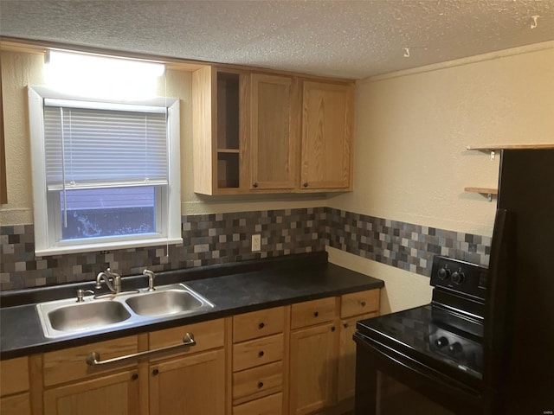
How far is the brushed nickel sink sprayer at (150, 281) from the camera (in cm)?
243.4
